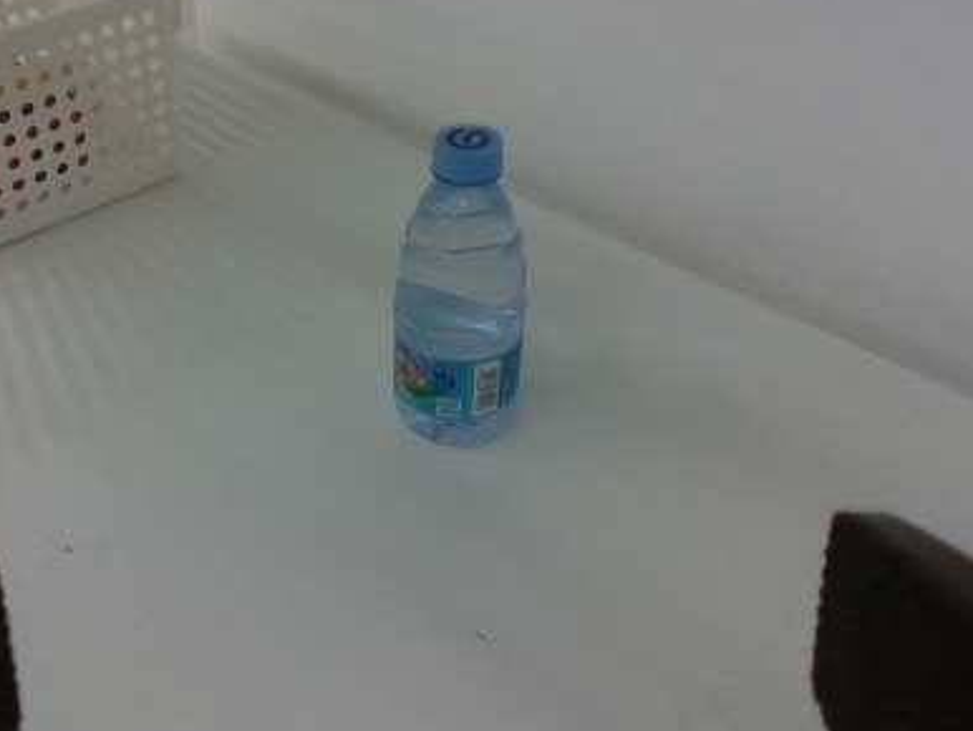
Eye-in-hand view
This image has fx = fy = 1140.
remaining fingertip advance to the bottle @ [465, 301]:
40.3 centimetres
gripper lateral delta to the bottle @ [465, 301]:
right 3.4 centimetres
